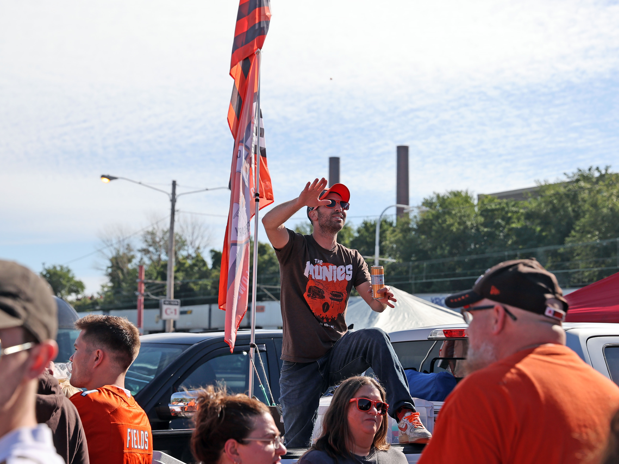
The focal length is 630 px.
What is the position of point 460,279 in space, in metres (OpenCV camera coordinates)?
(11.57, 3.63, 48.71)

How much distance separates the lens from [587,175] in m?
50.6

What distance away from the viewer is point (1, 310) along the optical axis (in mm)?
1471

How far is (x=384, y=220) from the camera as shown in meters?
69.4

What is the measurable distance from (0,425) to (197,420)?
1.33 m

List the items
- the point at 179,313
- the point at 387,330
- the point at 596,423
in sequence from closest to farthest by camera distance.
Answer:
the point at 596,423 → the point at 387,330 → the point at 179,313

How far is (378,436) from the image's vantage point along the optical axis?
387 cm

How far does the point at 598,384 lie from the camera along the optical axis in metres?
2.09

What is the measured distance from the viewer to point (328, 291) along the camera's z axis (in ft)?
15.5

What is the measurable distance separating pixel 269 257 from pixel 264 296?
673 cm

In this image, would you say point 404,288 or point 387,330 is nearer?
point 387,330

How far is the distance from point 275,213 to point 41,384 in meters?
2.07

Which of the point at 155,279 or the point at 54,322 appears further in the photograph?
the point at 155,279

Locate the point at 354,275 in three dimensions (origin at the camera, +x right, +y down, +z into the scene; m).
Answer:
(0.35, 0.35, 5.00)

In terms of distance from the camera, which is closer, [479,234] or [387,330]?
[387,330]

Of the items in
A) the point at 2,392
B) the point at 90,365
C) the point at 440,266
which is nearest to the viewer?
the point at 2,392

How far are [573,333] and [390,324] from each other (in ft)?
41.8

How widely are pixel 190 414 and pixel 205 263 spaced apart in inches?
2233

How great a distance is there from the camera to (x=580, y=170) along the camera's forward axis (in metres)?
51.0

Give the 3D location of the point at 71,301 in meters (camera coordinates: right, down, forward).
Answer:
(-29.66, 8.61, 77.60)

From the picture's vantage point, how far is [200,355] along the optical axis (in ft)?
16.8

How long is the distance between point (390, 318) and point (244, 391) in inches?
471

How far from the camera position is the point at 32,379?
154 cm
